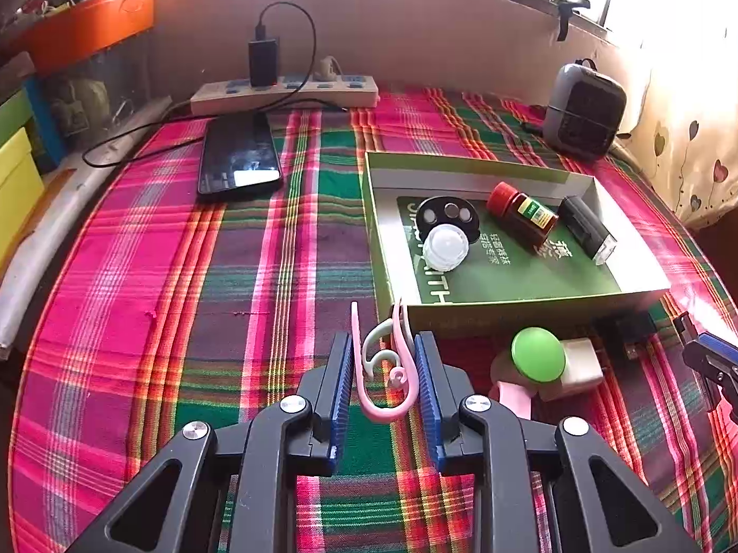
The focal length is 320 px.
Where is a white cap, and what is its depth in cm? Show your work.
Location: (446, 246)
Endpoints: (434, 269), (456, 226)
Apparent size = √((456 − 434)² + (269 − 226)²) = 48 px
Actual size ≈ 3.1 cm
Depth = focal length × actual size ÷ apparent size = 320 × 3.1 ÷ 48 = 20.7 cm
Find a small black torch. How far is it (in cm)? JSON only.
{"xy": [589, 229], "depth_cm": 23.9}
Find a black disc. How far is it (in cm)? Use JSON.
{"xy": [446, 213], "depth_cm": 21.9}
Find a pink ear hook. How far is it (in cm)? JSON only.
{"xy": [386, 413], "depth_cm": 11.0}
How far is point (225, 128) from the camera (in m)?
0.31
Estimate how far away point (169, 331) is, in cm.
16.2
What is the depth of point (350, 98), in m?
0.38
